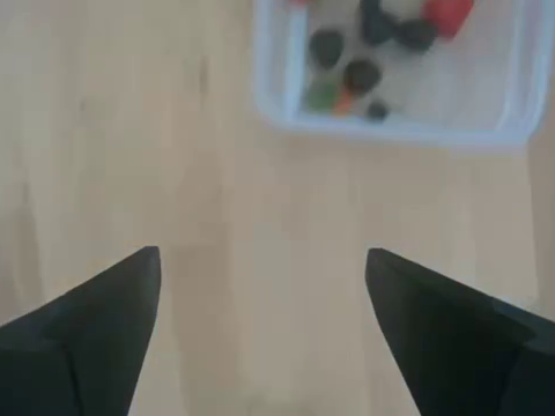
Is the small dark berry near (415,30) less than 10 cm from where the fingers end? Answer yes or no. no
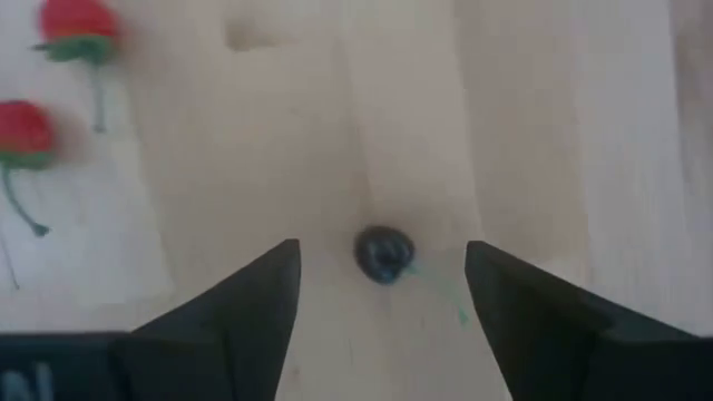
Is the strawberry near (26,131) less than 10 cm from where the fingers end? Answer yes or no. no
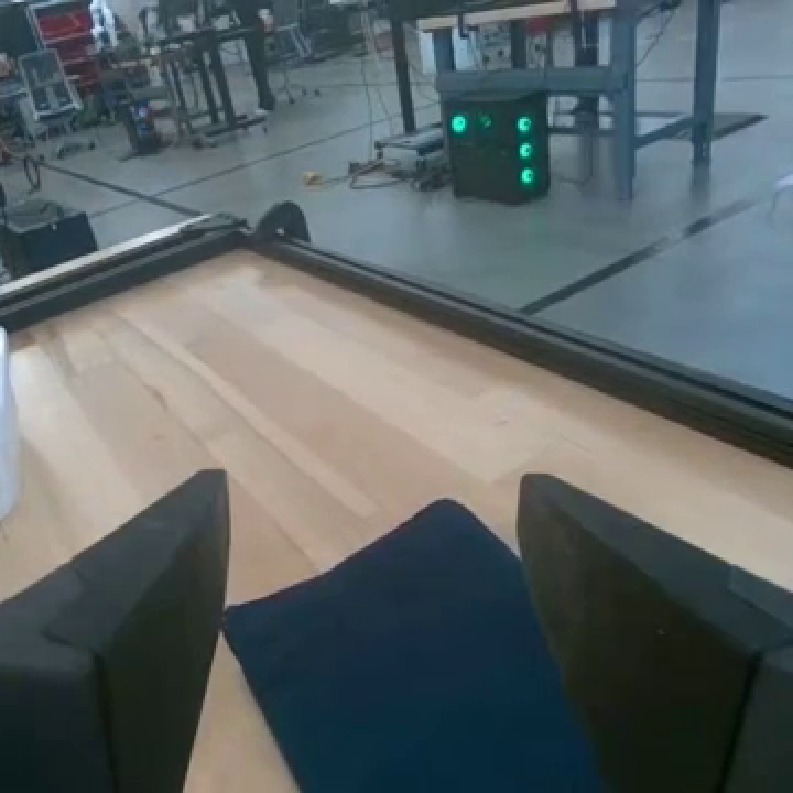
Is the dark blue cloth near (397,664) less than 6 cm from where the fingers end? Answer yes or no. no
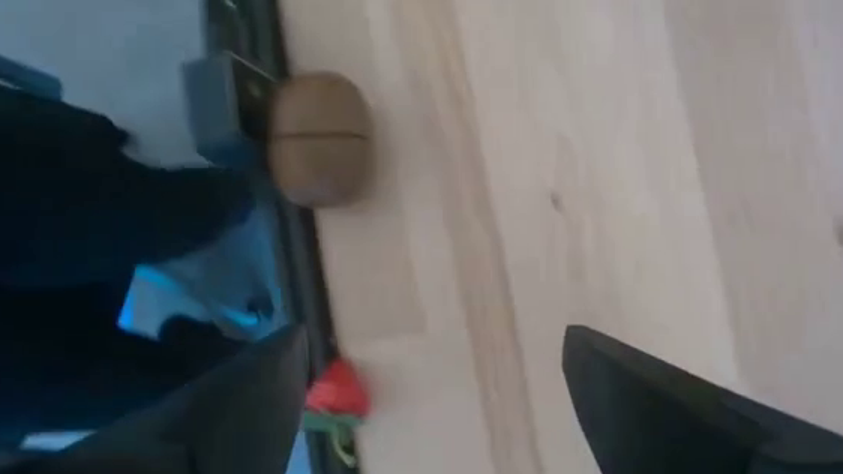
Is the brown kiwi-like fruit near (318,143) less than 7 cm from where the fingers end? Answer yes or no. no
